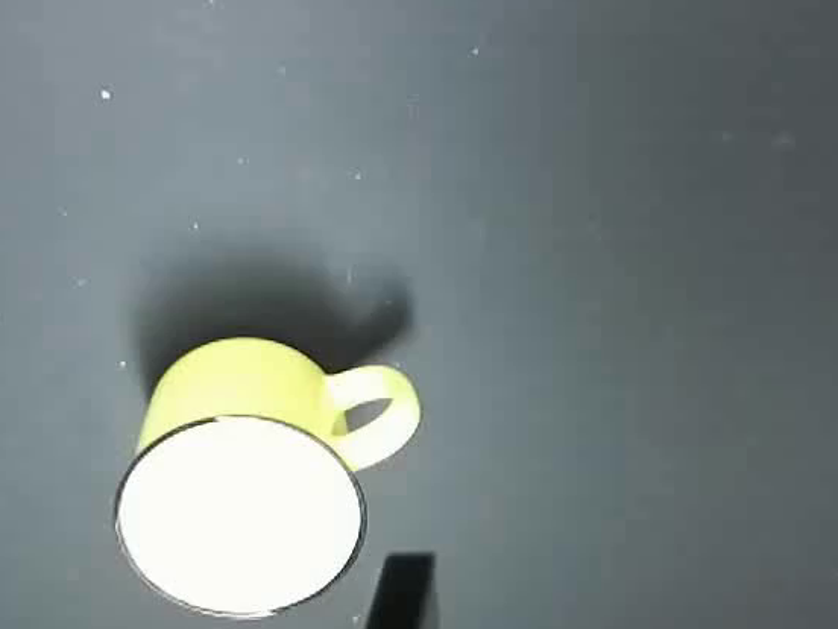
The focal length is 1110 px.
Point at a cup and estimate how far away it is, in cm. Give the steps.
Location: (242, 506)
Endpoints: (213, 614), (303, 356)
Size in pixels = sqrt((303 - 213)^2 + (614 - 356)^2) = 273 px
Actual size ≈ 11.5 cm
Depth = focal length * actual size / size in pixels = 1110 * 11.5 / 273 = 46.8 cm
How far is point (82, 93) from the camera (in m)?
0.428
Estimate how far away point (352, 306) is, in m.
0.495
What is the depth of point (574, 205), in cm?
48.9
